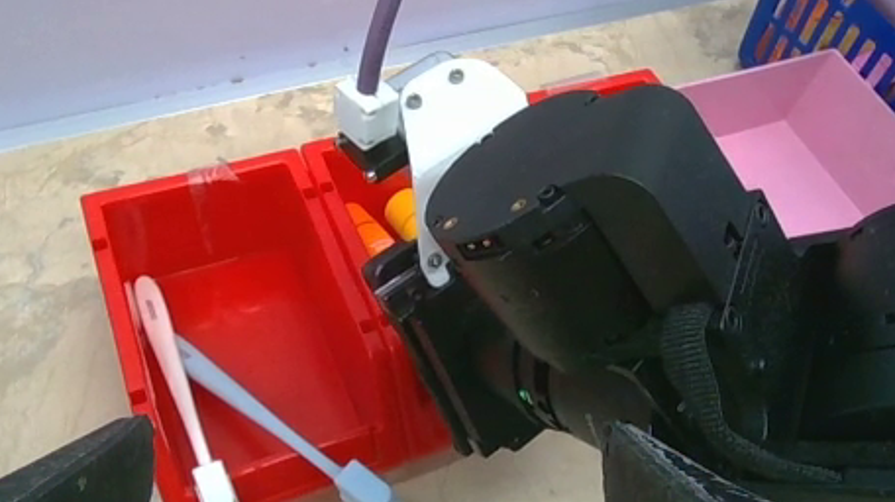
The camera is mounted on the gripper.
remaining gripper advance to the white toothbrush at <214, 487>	9 centimetres
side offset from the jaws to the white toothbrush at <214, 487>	8 centimetres left
